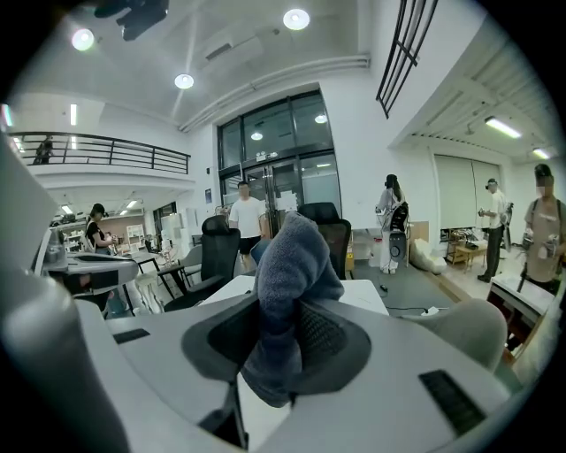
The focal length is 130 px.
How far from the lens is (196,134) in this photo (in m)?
3.773

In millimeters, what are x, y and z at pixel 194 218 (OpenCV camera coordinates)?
(-3000, -386, 4246)

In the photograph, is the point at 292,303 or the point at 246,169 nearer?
the point at 292,303

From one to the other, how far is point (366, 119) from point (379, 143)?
2.250 feet

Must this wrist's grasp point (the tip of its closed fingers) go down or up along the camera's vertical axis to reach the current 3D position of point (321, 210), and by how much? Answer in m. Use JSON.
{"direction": "up", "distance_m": 0.213}

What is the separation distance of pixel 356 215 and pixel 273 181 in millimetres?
2245

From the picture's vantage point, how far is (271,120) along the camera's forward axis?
3310mm

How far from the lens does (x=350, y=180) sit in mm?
2639

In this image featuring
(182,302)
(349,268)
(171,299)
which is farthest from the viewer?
(349,268)

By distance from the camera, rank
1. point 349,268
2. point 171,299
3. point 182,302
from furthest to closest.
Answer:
point 349,268, point 171,299, point 182,302

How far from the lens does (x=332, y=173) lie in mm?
3017

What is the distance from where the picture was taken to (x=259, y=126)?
3450 millimetres

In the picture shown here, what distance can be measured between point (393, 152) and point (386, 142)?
28.5cm

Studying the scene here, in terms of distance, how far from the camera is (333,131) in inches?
101.08

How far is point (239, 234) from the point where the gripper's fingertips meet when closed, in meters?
0.980

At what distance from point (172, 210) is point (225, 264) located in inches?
219.68

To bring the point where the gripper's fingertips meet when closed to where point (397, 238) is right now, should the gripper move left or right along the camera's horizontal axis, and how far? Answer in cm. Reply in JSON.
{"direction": "right", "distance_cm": 183.1}

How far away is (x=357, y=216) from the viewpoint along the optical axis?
105.90 inches

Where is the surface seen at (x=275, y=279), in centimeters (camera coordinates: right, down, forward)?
(-0.3, 3.3, 8.8)

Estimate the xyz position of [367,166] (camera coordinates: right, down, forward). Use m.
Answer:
(1.927, -1.380, 2.450)

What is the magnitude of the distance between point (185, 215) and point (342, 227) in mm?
4746

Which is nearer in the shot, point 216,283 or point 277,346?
point 277,346

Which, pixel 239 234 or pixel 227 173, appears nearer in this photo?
pixel 239 234

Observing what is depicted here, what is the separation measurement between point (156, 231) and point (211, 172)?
13.378ft

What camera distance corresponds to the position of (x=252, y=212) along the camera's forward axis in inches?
84.83

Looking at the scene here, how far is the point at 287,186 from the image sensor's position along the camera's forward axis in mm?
3417

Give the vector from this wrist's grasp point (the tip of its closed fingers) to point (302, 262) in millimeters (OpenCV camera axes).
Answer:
(23, -30, -15)
